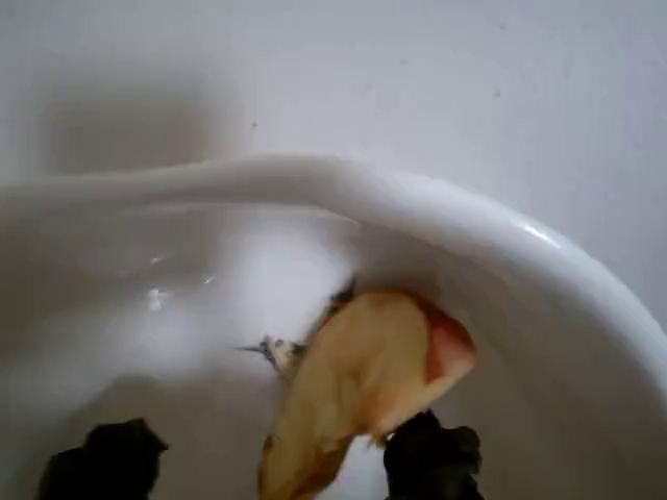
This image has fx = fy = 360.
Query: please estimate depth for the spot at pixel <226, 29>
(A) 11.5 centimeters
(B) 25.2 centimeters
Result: A
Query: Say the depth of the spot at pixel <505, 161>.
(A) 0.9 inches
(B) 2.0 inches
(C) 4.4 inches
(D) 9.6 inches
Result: C
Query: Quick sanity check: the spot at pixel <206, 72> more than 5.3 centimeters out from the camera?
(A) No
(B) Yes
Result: B
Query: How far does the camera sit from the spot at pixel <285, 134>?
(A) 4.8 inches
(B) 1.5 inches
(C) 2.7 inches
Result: A
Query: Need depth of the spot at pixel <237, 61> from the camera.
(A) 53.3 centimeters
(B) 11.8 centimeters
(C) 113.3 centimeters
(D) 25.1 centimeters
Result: B
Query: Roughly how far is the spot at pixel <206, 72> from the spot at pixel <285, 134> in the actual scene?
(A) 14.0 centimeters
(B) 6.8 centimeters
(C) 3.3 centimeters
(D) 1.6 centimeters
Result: C
